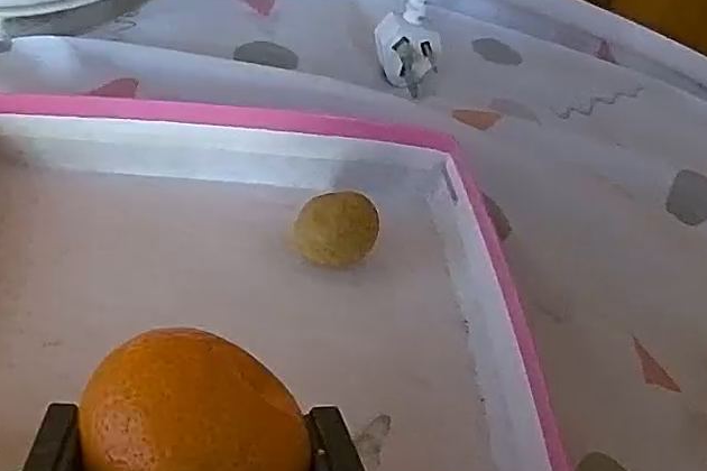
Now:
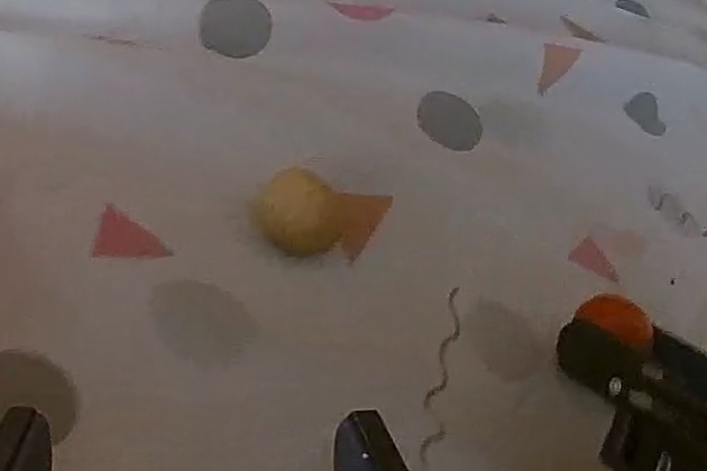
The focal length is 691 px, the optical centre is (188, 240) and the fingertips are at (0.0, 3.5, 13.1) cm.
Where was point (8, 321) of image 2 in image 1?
[591, 426]
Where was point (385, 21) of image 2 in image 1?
out of view
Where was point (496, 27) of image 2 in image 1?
out of view
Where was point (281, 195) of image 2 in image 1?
out of view
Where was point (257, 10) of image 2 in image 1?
out of view
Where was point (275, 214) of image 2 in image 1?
out of view
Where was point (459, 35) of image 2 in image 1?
out of view
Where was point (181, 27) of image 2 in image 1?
[649, 186]
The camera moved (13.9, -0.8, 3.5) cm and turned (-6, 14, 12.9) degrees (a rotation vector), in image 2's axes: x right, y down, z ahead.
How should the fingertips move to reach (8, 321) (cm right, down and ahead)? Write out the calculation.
Match in image 1: (591, 426)
Lens distortion: too large to triangulate
Estimated depth ~ 18.6 cm
Right of the camera ~ -5.0 cm
Down from the camera ~ 2.2 cm
From the fingertips = (right, down, depth) - fingertips = (-5.0, 2.2, 18.6) - (0.0, 3.5, 13.1) = (-5.0, -1.3, 5.5) cm
Would the fingertips close on that exact spot? no
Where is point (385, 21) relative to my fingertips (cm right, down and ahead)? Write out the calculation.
Match in image 1: out of view, so can't triangulate
Estimated depth ~ 28.2 cm
Right of the camera ~ 8.6 cm
Down from the camera ~ -9.5 cm
From the fingertips = (right, down, depth) - fingertips = (8.6, -9.5, 28.2) - (0.0, 3.5, 13.1) = (8.6, -13.0, 15.1) cm
Would the fingertips close on that exact spot? no
